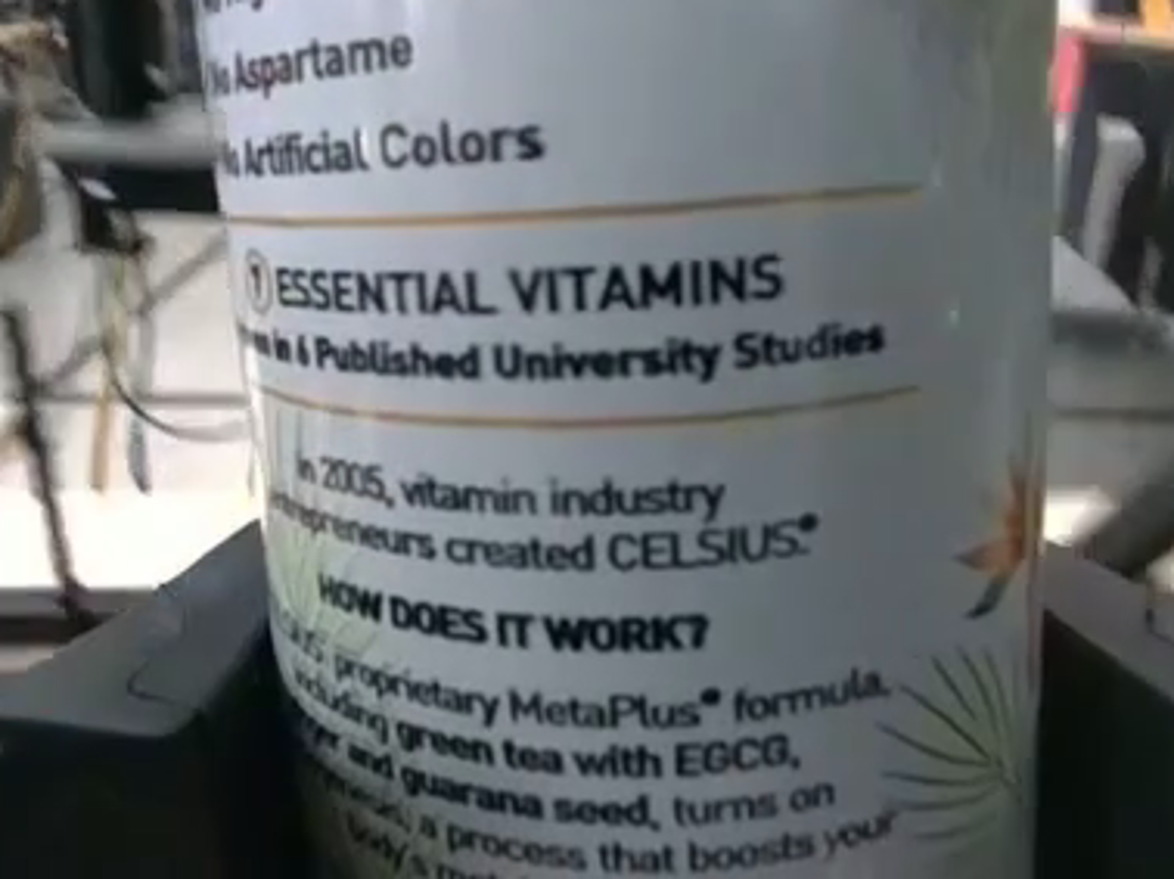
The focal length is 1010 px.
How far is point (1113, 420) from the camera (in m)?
2.55
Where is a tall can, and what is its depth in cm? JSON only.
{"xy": [625, 1], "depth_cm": 5.1}
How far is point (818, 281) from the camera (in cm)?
5.4
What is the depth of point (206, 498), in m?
0.52
